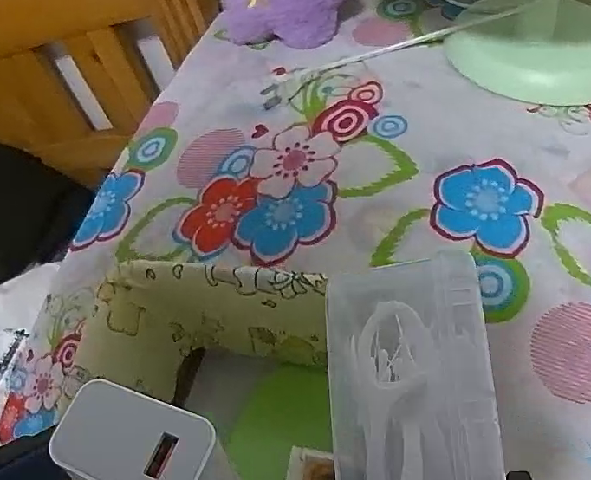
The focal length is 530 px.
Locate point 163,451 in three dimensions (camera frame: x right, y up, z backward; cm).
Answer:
(-3.6, -5.1, -12.6)

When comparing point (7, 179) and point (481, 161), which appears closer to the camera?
point (481, 161)

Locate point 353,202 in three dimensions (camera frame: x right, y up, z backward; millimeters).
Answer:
(40, 26, -371)

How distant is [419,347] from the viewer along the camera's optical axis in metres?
0.10

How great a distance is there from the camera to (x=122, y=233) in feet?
1.37

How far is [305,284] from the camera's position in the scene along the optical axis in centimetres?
22.3

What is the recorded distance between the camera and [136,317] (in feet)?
0.86

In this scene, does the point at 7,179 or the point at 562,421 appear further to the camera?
the point at 7,179

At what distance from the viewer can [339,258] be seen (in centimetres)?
34.6

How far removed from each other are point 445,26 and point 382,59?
0.266ft

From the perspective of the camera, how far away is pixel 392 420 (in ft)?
0.32

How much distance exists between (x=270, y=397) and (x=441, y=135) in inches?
9.29

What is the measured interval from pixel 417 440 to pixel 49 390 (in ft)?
1.11

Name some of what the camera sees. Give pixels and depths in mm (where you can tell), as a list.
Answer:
- box (151, 314): 274 mm
- charger (138, 449): 127 mm
- clear plastic case (419, 453)

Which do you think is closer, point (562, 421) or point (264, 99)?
point (562, 421)

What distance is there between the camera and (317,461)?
21.7 cm

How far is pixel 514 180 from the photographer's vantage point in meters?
0.35

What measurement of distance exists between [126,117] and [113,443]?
2.380 feet
